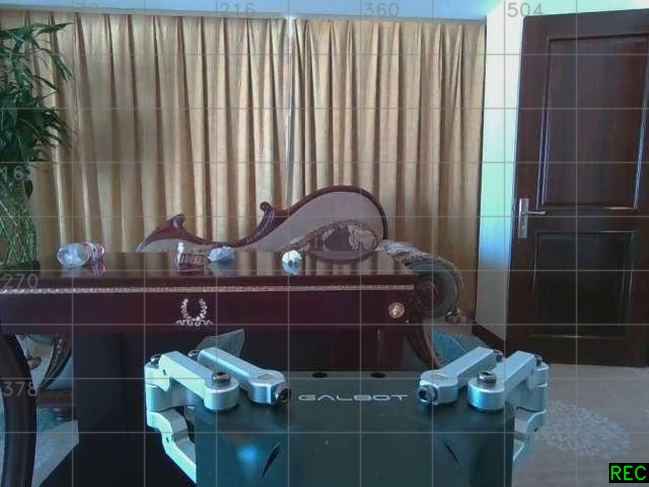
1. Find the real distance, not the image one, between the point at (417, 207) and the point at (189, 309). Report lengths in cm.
255.5
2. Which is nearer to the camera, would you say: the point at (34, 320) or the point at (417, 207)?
point at (34, 320)
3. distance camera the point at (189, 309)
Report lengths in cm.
105.0
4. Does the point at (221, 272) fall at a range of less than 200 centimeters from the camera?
yes
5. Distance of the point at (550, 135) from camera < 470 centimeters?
yes
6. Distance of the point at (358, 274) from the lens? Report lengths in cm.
107.3
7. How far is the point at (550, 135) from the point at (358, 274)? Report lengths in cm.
186.8
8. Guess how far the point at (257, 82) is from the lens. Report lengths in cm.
305.8
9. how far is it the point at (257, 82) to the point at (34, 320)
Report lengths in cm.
251.0
